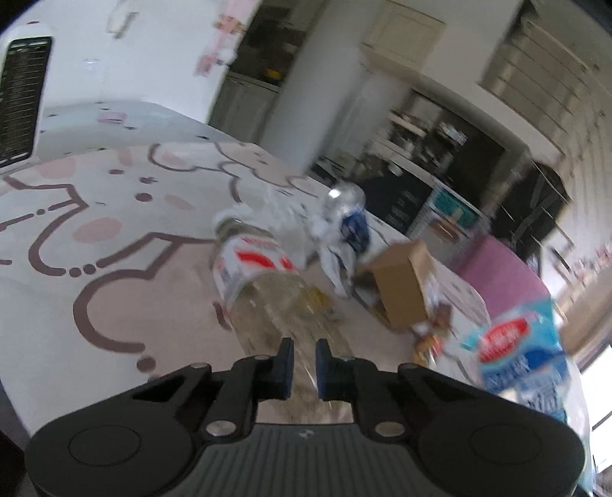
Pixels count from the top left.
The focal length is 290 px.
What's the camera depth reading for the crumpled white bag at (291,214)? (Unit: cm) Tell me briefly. Around 34.8 cm.
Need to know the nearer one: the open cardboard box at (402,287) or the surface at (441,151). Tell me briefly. Pretty sure it's the open cardboard box at (402,287).
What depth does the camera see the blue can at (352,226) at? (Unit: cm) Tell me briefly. About 36.0 cm from the camera.
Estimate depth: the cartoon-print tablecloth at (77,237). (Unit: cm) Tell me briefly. About 22.2 cm.
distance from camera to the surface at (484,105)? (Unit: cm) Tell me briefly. Looks like 138.0 cm.
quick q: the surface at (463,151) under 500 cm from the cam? yes
